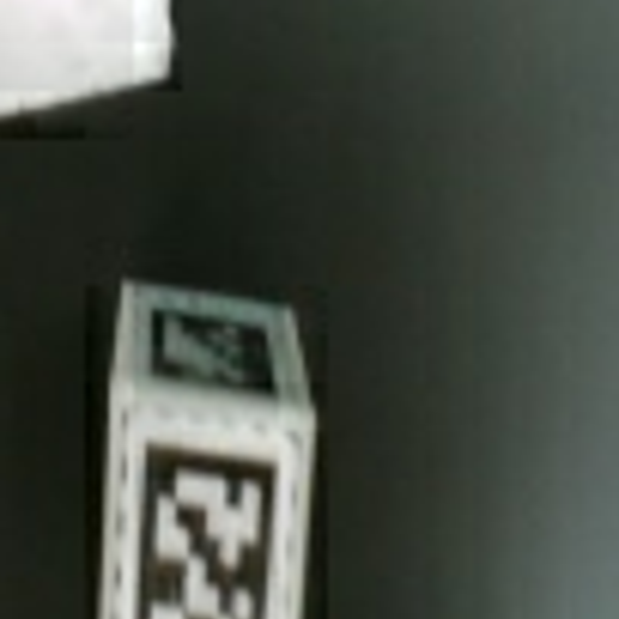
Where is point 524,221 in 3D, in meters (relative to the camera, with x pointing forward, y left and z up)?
(0.174, -0.038, 0.009)

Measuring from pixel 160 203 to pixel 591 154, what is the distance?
7.6cm

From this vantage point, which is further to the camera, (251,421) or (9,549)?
(9,549)

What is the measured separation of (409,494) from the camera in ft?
0.59

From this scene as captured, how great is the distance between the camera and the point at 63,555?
6.78 inches

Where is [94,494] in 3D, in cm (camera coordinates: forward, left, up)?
(17.1, 3.9, -1.9)

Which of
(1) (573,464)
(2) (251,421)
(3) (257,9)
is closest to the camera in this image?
(2) (251,421)

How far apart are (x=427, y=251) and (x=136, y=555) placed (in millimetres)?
62

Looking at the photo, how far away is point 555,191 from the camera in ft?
0.57

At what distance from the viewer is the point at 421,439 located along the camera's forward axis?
0.18 m

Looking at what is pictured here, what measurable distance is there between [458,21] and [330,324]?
0.121ft

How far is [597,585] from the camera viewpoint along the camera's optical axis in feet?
0.61

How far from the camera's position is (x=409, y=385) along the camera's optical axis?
0.18 metres

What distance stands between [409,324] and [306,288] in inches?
0.76

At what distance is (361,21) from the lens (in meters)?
0.16

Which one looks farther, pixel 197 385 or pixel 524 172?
pixel 524 172

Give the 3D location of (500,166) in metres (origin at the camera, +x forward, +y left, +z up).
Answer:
(0.172, -0.034, 0.014)

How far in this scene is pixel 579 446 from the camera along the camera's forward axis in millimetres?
182

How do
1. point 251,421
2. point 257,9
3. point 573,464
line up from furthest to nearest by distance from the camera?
point 573,464 > point 257,9 > point 251,421

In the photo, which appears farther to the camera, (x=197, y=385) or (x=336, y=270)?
(x=336, y=270)

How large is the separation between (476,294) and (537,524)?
2.8 centimetres

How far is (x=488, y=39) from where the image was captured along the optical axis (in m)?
0.17
